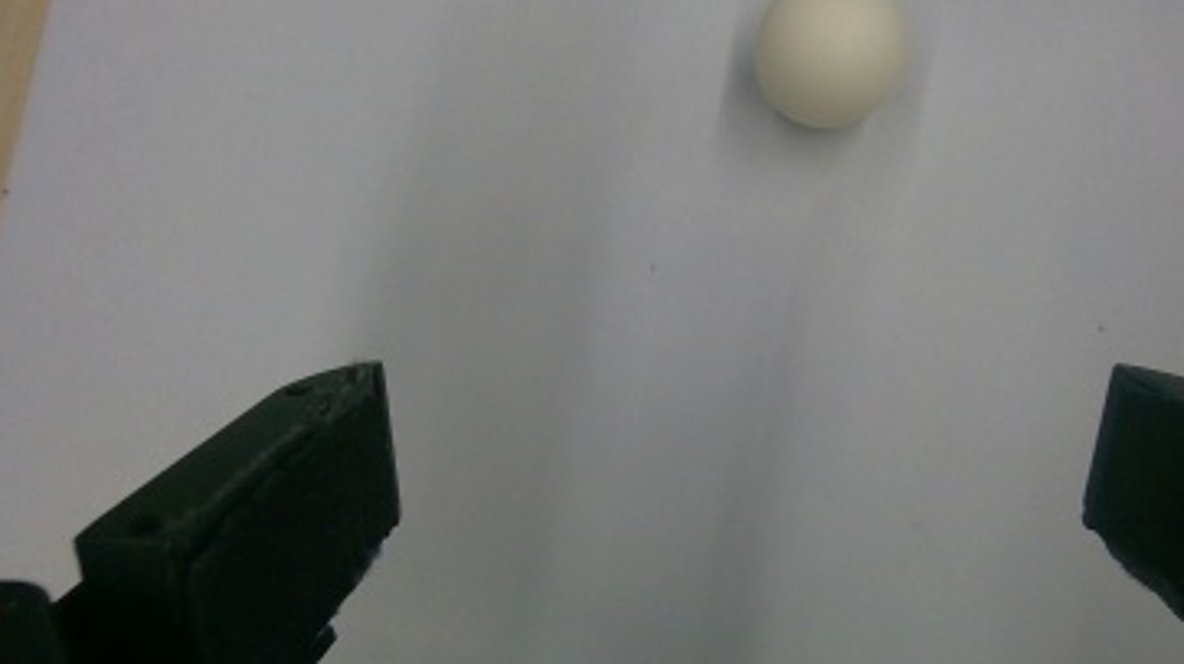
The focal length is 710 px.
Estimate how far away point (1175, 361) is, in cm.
19.2
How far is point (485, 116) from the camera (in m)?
0.238
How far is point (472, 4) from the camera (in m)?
0.243
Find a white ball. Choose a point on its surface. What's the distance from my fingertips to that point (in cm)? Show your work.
Where the fingertips would meet: at (737, 387), depth ≈ 11.4 cm
White ball: at (832, 34), depth ≈ 17.8 cm
Ahead = object depth - fingertip depth = 17.8 - 11.4 = 6.4 cm
Right of the fingertips ≈ 2.9 cm
Down from the fingertips ≈ -8.5 cm
Total distance = sqrt(ahead^2 + right^2 + down^2) = sqrt(6.4^2 + 2.9^2 + (-8.5)^2) = 11.0 cm
